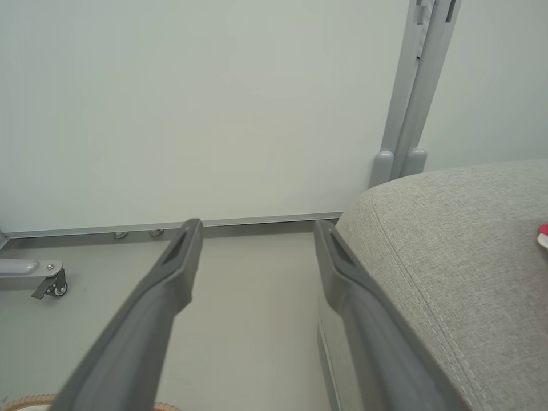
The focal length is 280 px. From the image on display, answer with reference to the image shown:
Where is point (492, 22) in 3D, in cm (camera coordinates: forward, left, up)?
(46.4, -35.3, 29.6)

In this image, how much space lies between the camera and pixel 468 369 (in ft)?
0.595

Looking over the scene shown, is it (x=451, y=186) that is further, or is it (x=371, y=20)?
(x=371, y=20)

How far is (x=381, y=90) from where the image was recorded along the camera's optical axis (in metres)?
0.521

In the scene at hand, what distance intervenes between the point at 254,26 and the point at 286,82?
0.104 metres

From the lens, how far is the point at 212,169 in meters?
0.589

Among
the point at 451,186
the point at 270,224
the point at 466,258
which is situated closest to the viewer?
the point at 466,258

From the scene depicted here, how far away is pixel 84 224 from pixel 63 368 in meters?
0.322

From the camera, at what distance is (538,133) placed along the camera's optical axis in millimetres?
590

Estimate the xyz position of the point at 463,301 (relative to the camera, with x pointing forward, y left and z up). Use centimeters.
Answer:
(20.9, -13.5, -6.8)

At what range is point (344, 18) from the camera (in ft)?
1.466

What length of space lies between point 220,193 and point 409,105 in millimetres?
416

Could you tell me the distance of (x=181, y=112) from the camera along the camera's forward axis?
510mm

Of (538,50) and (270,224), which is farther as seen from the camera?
(270,224)

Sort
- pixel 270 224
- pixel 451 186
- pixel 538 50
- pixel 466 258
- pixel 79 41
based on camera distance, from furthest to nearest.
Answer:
pixel 270 224 → pixel 538 50 → pixel 79 41 → pixel 451 186 → pixel 466 258

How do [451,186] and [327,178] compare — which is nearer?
[451,186]

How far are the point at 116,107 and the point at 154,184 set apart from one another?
0.576 feet

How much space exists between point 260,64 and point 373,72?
198mm

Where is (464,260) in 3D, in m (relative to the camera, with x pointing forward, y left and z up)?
(0.230, -0.149, -0.043)

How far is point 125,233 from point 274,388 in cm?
55.9

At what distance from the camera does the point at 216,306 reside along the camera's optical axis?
0.576 metres

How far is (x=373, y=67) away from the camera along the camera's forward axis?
0.495m

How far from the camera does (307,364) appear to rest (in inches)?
19.17
